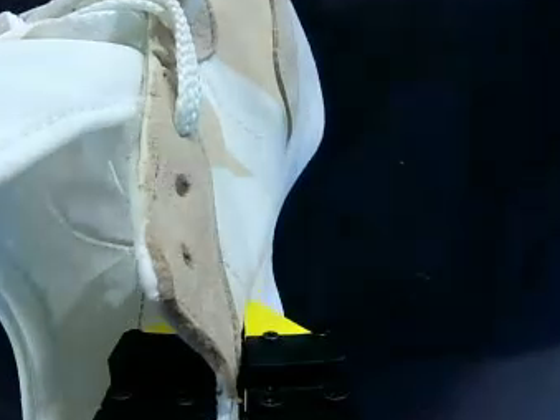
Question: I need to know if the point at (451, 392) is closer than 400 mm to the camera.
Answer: yes

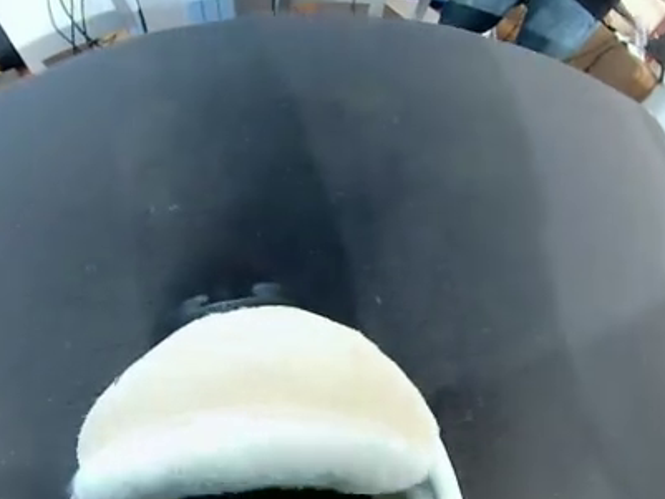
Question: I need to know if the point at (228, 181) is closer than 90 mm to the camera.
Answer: no

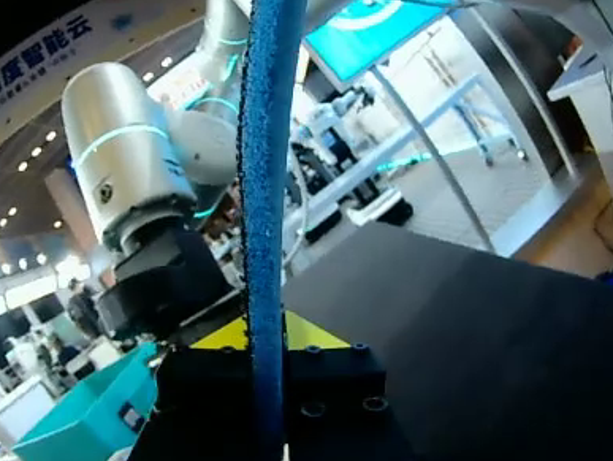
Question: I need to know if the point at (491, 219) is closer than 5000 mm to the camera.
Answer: yes

